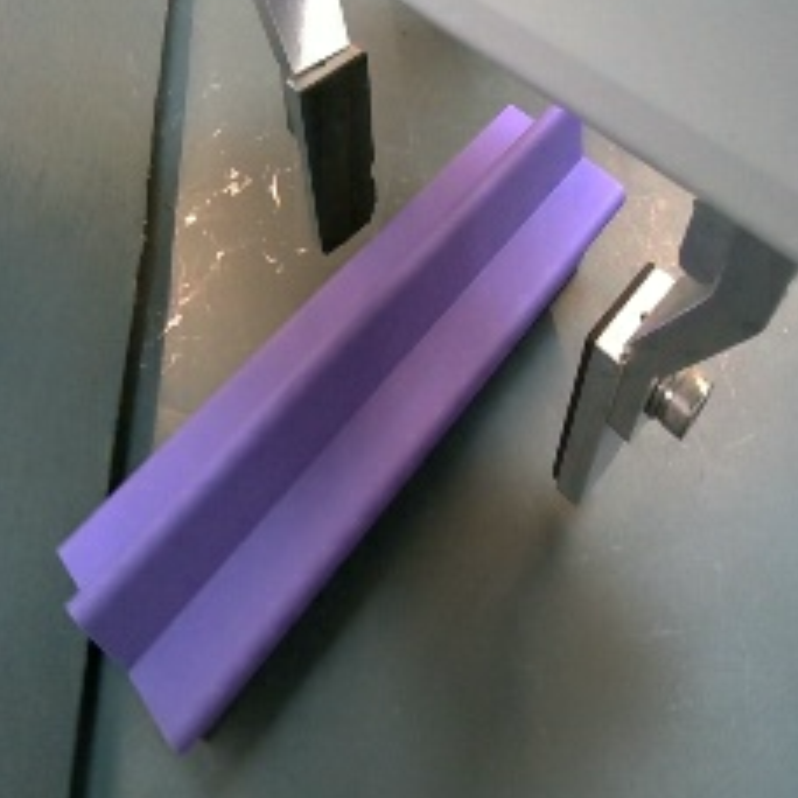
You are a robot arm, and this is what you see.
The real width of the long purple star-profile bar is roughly 1.6 inches.
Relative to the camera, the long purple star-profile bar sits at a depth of 4.2 inches.
